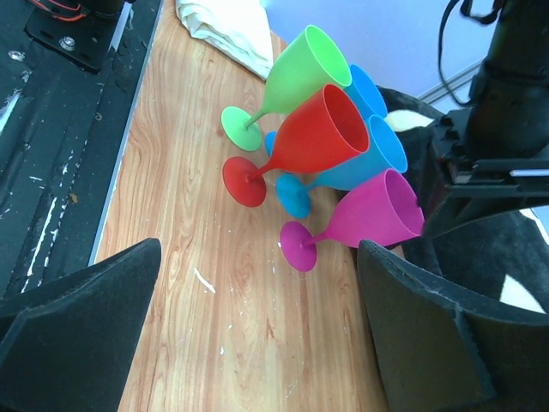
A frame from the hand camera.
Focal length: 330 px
Depth estimate for point (315, 381), please. I need it in inches.
~15.8 in
Distance from camera to point (475, 41): does it exceed 20 in? Return a boolean.
true
If I drew a straight line from point (475, 41) to point (275, 371), how long would it be? I need it in inches.
~33.2 in
Point (225, 154) or point (261, 23): which one is farther away from the camera?
point (261, 23)
Would you say point (505, 141) lies more than 12 in from where the camera is? Return a boolean.
false
